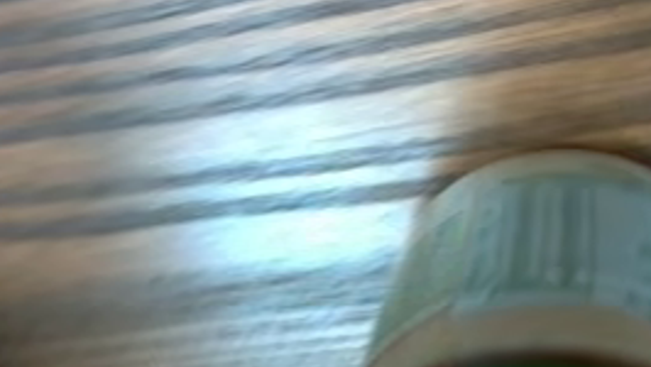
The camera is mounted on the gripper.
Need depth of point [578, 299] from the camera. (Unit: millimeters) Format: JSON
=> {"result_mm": 101}
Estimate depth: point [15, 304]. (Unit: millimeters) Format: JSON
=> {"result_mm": 202}
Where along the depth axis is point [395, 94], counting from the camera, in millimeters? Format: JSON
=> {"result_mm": 147}
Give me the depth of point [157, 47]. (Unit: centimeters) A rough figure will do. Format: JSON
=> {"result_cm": 16}
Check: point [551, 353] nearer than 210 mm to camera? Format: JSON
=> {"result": true}
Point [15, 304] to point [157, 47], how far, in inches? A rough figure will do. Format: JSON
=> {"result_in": 3}
